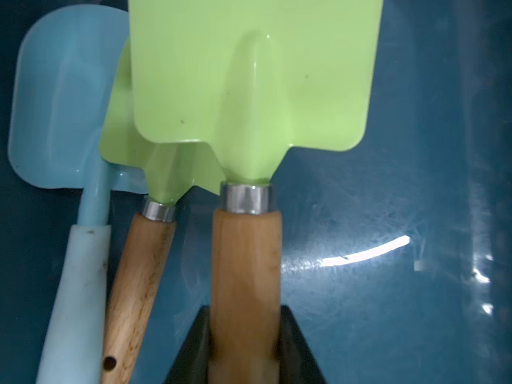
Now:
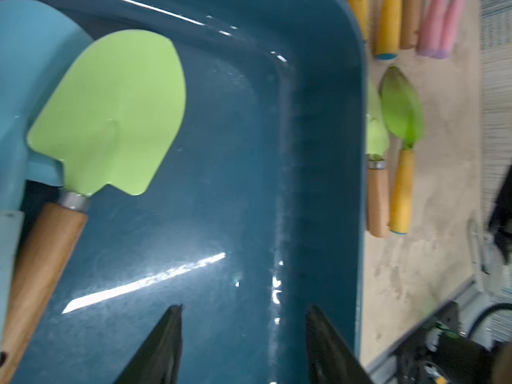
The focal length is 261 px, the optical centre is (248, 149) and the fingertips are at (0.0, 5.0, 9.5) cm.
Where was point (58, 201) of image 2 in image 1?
[143, 210]
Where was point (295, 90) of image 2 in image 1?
out of view
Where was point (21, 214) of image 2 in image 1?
[106, 228]
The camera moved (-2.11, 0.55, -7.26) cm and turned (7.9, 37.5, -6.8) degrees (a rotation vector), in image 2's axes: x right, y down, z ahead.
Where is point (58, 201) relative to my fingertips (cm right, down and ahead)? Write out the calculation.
Same point in image 1: (143, 210)
Lens distortion: small
Without the rotation = (143, 210) rotated by (-7.9, -37.5, 6.8) degrees = (-240, 282)
Disparity in x = -240 − 58 = -298 px
Pixels from centre = -240 − 248 = -488 px
Depth = (focal length × move right − pixels from centre × move ahead) ÷ disparity = (261 × (-2.11) − (-488) × (-7.26)) ÷ (-298) = (-550.71 − 3542.88) ÷ (-298) = -4093.59 ÷ (-298) = 13.7 cm
Right of the camera ≈ -10.0 cm
Down from the camera ≈ 2.5 cm
From the fingertips = (right, down, depth) − fingertips = (-10.0, 2.5, 13.7) − (0.0, 5.0, 9.5) = (-10.0, -2.5, 4.2) cm
Between the fingers? no
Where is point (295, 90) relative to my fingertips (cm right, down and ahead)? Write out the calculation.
Same point in image 1: out of view, so can't triangulate
Depth by eye ≈ 23.9 cm
Right of the camera ≈ 4.2 cm
Down from the camera ≈ -5.1 cm
From the fingertips = (right, down, depth) − fingertips = (4.2, -5.1, 23.9) − (0.0, 5.0, 9.5) = (4.2, -10.1, 14.4) cm
Between the fingers? no
